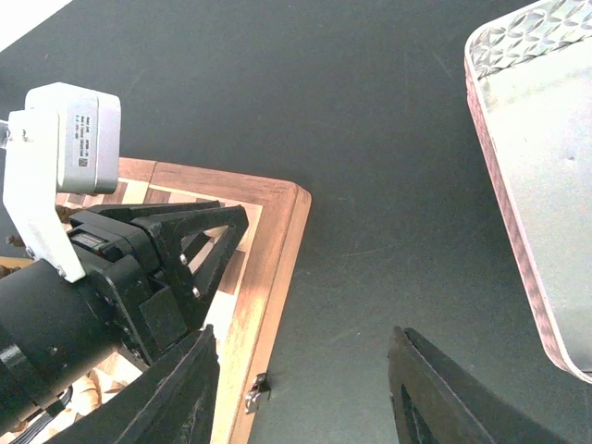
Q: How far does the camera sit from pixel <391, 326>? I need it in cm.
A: 22cm
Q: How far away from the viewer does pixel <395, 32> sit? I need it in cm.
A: 26cm
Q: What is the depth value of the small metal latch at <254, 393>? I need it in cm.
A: 23cm
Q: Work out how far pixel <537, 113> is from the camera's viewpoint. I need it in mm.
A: 202mm
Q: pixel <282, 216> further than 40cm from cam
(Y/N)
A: N
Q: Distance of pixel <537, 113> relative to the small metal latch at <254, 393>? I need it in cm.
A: 24cm
